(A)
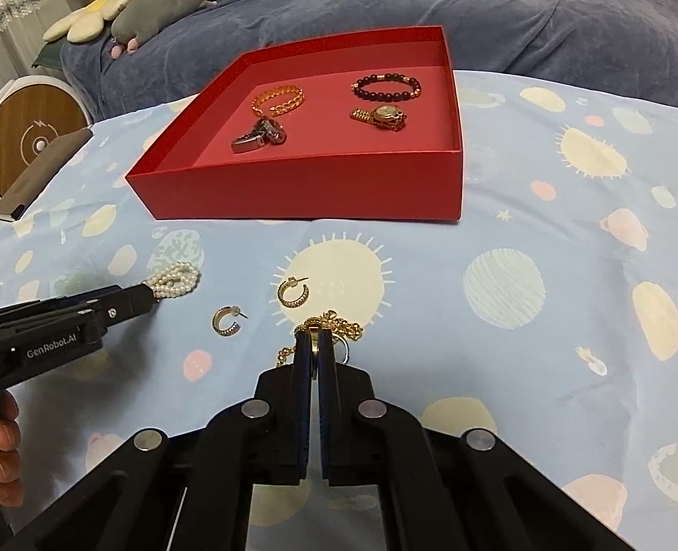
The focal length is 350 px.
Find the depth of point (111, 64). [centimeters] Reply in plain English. Looking through the camera, point (111, 64) is about 86.6 centimeters away.
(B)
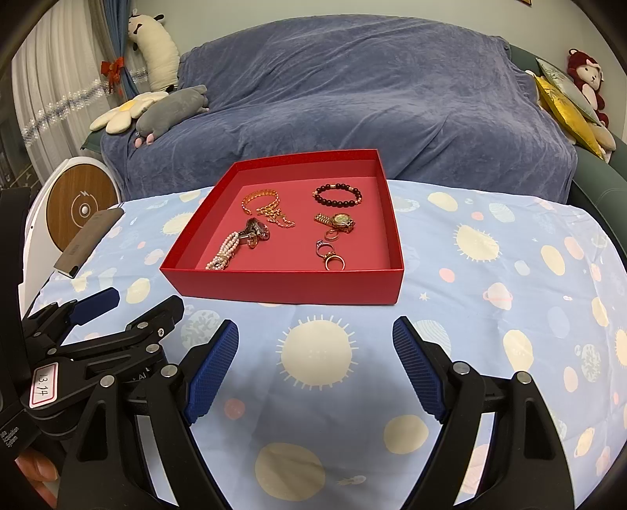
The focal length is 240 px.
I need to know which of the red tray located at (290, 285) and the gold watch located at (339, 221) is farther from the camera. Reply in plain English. For the red tray located at (290, 285) versus the gold watch located at (339, 221), the deeper object is the gold watch.
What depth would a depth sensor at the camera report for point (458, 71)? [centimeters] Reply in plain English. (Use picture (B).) The distance from the camera to point (458, 71) is 74.7 centimeters.
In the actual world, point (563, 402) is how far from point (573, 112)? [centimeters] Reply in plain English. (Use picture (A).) The actual distance between point (563, 402) and point (573, 112) is close to 26.4 centimeters.
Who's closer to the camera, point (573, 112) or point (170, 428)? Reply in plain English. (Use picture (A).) Between point (573, 112) and point (170, 428), the one closer to the camera is point (170, 428).
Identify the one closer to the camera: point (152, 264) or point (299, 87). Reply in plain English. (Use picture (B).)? Weighing point (152, 264) against point (299, 87) for camera distance, the nearer is point (152, 264).
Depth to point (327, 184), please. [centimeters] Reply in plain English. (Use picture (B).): The distance from the camera to point (327, 184) comes out to 35.4 centimeters.
